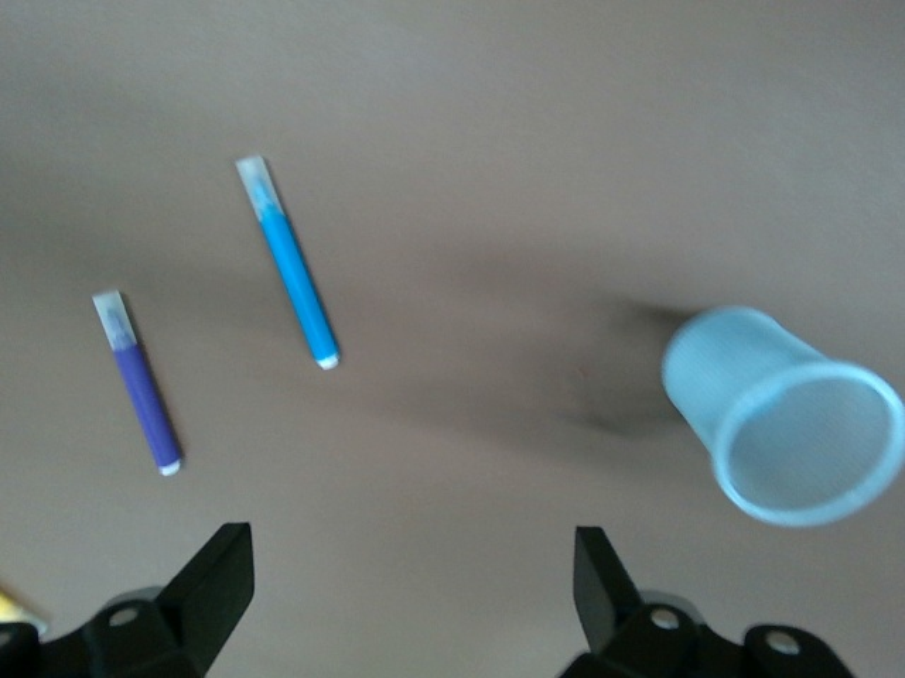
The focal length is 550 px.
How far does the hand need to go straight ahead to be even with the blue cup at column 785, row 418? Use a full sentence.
The remaining forward travel before the fingers are even with the blue cup at column 785, row 418 is 6.7 inches.

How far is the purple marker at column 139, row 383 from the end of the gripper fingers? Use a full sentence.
From the end effector fingertips to the purple marker at column 139, row 383 it is 11.1 inches.

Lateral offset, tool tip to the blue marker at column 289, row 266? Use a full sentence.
Measured left/right from the fingertips, the blue marker at column 289, row 266 sits 3.5 inches to the left.

